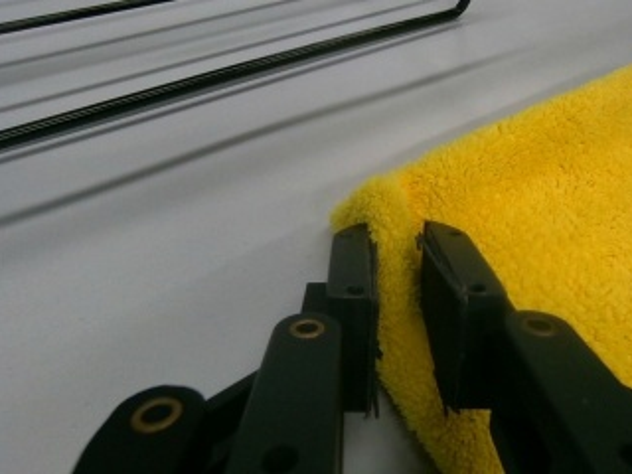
What's the depth of pixel <435, 226> in this frame, in inches?

3.8 inches

Less than 2 inches from the camera: is that where pixel <285, 202> is?

No

What distance is pixel <303, 439> from the camera at, in inches?

1.9 inches

am i right that pixel <186, 194> is further from camera than pixel <607, 334>

Yes

